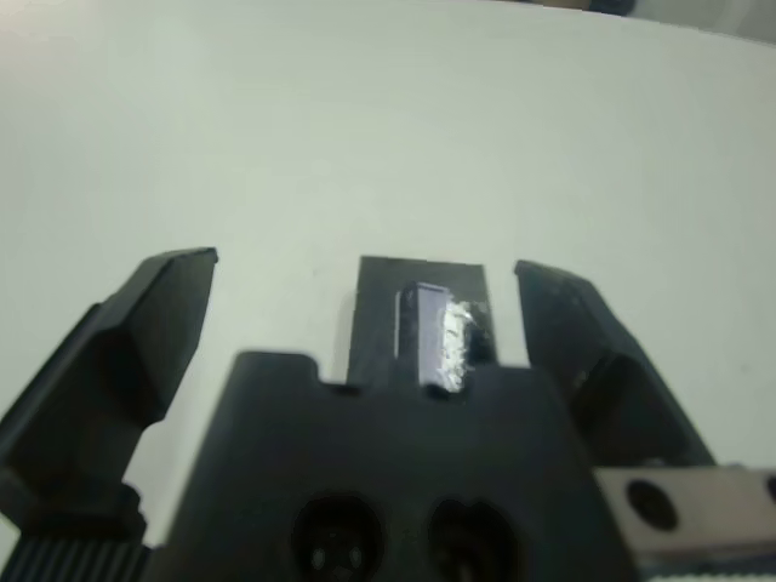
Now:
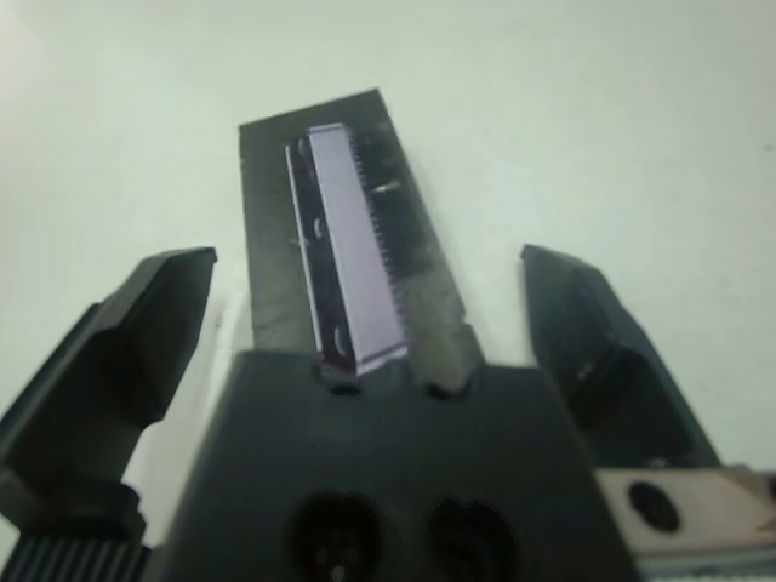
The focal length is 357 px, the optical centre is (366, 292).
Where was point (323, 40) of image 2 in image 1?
[392, 178]
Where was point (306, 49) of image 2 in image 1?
[377, 181]
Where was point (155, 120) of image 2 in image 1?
[240, 203]
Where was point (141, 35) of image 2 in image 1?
[240, 118]
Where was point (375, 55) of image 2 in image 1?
[431, 205]
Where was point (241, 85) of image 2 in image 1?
[319, 196]
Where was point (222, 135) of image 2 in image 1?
[295, 236]
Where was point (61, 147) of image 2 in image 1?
[150, 199]
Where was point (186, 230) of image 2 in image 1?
[248, 314]
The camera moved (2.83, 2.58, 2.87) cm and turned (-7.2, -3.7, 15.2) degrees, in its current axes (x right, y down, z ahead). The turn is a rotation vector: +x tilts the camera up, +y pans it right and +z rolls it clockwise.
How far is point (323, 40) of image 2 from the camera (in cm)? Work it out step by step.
In image 1: (392, 178)
Lens distortion: small
Without the rotation = (392, 178) rotated by (7.2, 3.7, -15.2) degrees = (378, 120)
Parallax in y = 120 − 40 = 80 px
Pixels from centre = 120 − 292 = -172 px
Depth = (focal length × move down − pixels from centre × move ahead) ÷ parallax = (357 × 2.58 − (-172) × 2.87) ÷ 80 = (921.06 − (-493.64)) ÷ 80 = 1414.7 ÷ 80 = 17.7 cm
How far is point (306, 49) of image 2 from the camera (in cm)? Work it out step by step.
In image 1: (377, 181)
Lens distortion: small
Without the rotation = (377, 181) rotated by (7.2, 3.7, -15.2) degrees = (364, 128)
Parallax in y = 128 − 49 = 79 px
Pixels from centre = 128 − 292 = -164 px
Depth = (focal length × move down − pixels from centre × move ahead) ÷ parallax = (357 × 2.58 − (-164) × 2.87) ÷ 79 = (921.06 − (-470.68)) ÷ 79 = 1391.74 ÷ 79 = 17.6 cm
